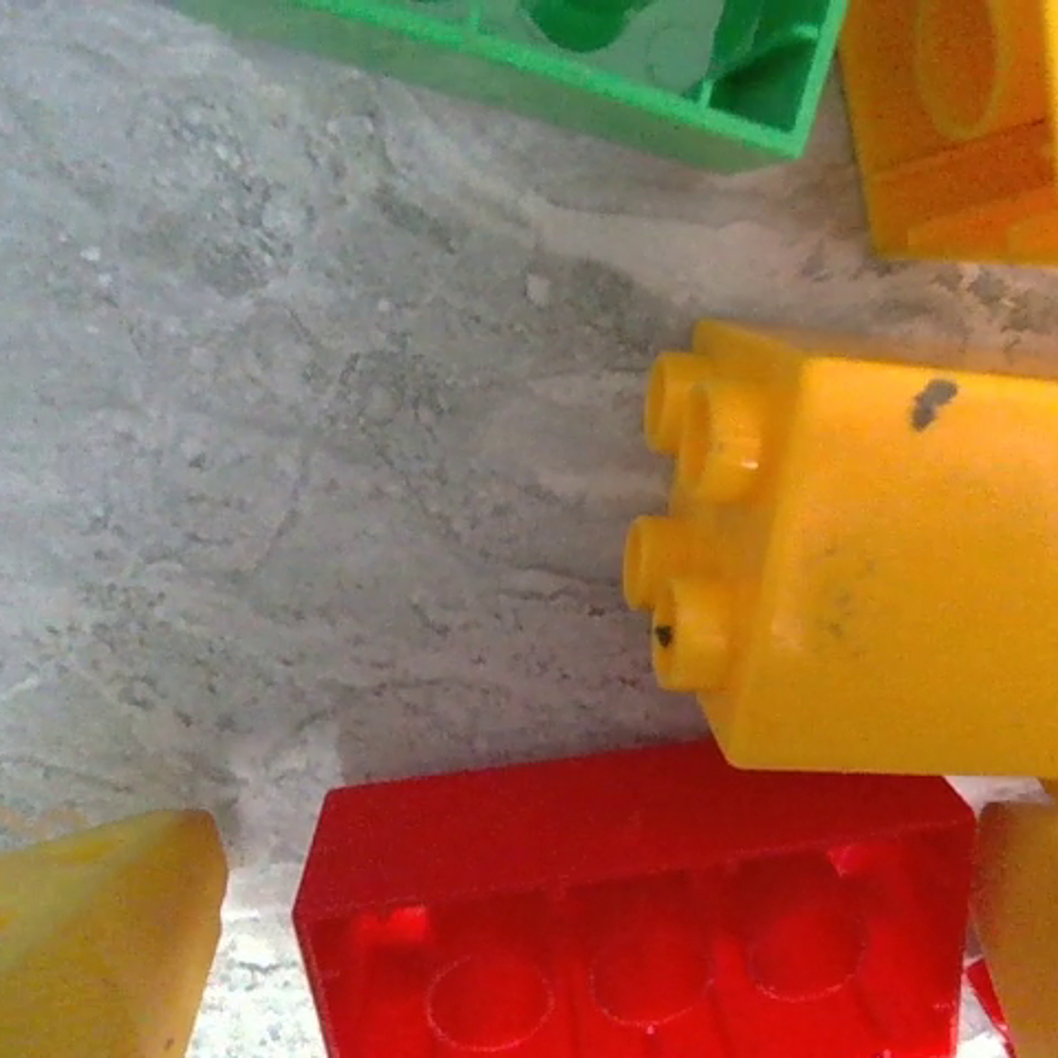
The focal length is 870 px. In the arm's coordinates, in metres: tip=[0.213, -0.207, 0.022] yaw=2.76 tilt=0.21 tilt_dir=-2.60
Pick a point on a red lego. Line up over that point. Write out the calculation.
Red lego: at (660, 902)
Going straight down, the gripper lands at: (591, 855)
Offset right in the picture: about 0.005 m
Offset up in the picture: about 0.002 m
Picture right, in the arm's axes = (cos(yaw), sin(yaw)) = (cos(2.76), sin(2.76)) = (-0.928, 0.372)
Picture up, in the arm's axes = (-sin(yaw), cos(yaw)) = (-0.372, -0.928)
Move = offset right * picture right + offset up * picture up = 0.005 * (-0.928, 0.372) + 0.002 * (-0.372, -0.928) = (-0.005, 0.000) m
New position = tip + move = (0.213, -0.207) + (-0.005, 0.000) = (0.208, -0.207) m
Length of the move = sqrt((-0.005)^2 + 0.000^2) = 0.005 m
Lined up before moving (within 0.02 m)? 0.005 < 0.02, so yes
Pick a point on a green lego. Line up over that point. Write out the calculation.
Green lego: at (704, 56)
Going straight down, the gripper lands at: (591, 855)
Offset right in the picture: about 0.011 m
Offset up in the picture: about 0.079 m
Picture right, in the arm's axes = (cos(yaw), sin(yaw)) = (cos(2.76), sin(2.76)) = (-0.928, 0.372)
Picture up, in the arm's axes = (-sin(yaw), cos(yaw)) = (-0.372, -0.928)
Move = offset right * picture right + offset up * picture up = 0.011 * (-0.928, 0.372) + 0.079 * (-0.372, -0.928) = (-0.040, -0.069) m
New position = tip + move = (0.213, -0.207) + (-0.040, -0.069) = (0.173, -0.276) m
Length of the move = sqrt((-0.040)^2 + (-0.069)^2) = 0.080 m
Lined up before moving (within 0.02 m)? 0.080 >= 0.02, so no
